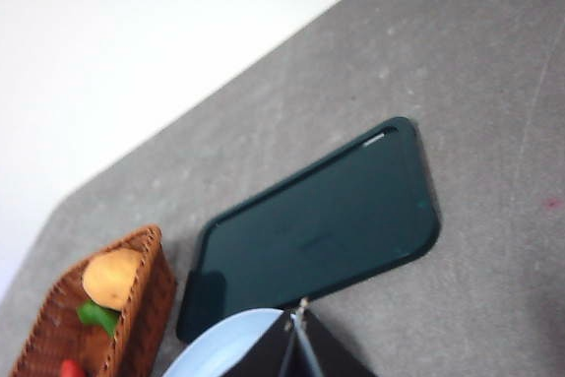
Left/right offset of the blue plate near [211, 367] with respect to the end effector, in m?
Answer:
left by 0.070 meters
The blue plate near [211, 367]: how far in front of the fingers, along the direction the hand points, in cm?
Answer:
19.4 centimeters
